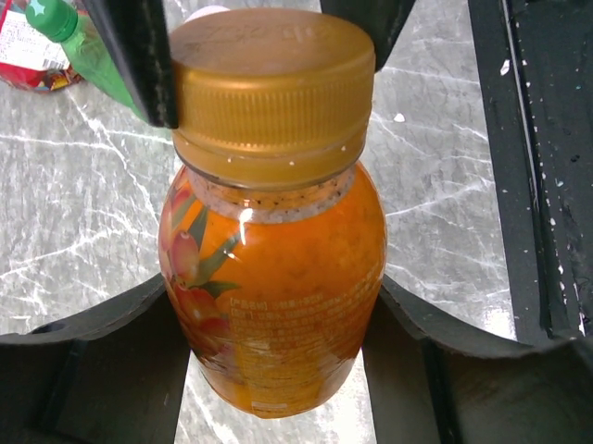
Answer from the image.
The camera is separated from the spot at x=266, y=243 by 3.0 in.
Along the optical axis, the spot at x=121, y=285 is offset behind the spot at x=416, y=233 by 3.0 in.
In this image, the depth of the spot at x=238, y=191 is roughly 2.8 in.
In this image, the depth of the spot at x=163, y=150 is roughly 16.1 in.
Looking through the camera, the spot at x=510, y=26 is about 12.9 in away.
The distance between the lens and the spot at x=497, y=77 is 12.8 in.
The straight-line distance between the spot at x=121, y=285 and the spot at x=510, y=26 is 18.4 in.
